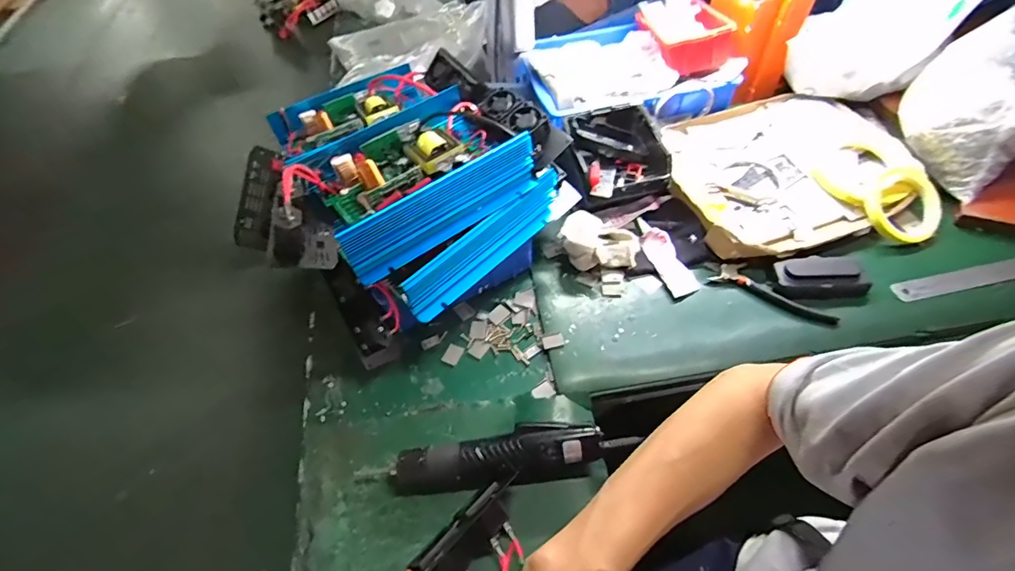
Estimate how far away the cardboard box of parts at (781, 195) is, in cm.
64.7
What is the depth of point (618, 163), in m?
0.629
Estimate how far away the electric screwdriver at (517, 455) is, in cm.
47.1
